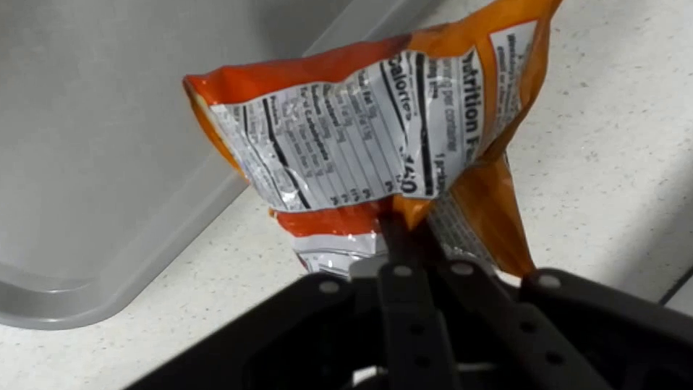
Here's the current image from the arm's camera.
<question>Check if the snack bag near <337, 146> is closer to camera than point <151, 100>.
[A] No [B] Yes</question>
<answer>B</answer>
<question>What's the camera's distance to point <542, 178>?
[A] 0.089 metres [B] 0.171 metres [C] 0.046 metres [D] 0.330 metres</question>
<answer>D</answer>
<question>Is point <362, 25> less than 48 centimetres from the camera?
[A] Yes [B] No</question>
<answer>A</answer>
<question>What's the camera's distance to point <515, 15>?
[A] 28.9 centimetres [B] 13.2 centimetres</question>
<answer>B</answer>
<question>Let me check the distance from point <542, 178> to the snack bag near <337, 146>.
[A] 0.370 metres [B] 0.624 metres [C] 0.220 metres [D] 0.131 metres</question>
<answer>C</answer>
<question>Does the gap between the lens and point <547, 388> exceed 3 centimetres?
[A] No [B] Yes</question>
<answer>B</answer>
